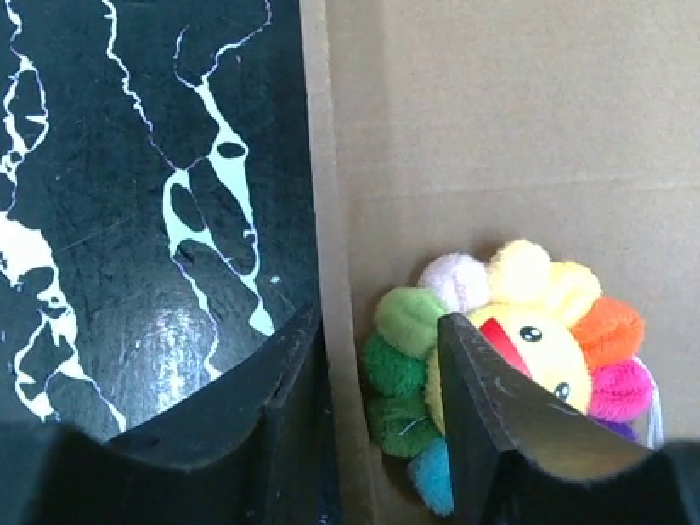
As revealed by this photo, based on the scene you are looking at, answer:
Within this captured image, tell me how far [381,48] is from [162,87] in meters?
0.06

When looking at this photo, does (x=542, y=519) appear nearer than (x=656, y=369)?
Yes

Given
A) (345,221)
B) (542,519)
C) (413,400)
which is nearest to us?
(542,519)

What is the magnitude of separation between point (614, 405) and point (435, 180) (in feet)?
0.24

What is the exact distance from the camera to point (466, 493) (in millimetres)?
120

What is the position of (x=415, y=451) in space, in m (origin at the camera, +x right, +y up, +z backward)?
(0.016, -0.045, -0.159)

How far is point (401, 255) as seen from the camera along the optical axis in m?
0.18

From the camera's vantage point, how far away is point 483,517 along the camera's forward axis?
98 millimetres

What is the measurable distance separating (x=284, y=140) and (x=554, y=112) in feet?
0.25

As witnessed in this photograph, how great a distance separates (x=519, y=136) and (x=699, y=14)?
0.07 meters

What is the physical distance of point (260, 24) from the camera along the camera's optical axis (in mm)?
187

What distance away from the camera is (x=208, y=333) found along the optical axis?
0.18m

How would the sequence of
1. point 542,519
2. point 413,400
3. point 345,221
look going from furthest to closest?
point 345,221 > point 413,400 > point 542,519

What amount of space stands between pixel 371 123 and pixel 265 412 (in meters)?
0.11

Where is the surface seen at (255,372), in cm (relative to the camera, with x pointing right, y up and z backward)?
(-1.4, -1.7, -10.4)

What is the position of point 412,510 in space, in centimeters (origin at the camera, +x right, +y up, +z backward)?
(1.6, -6.4, -17.2)

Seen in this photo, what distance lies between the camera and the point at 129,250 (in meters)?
0.18

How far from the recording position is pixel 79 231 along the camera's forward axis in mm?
181

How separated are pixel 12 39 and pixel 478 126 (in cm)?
13.1

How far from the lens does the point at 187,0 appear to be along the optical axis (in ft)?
0.61

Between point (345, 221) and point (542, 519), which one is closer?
point (542, 519)

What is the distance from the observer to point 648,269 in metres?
0.18
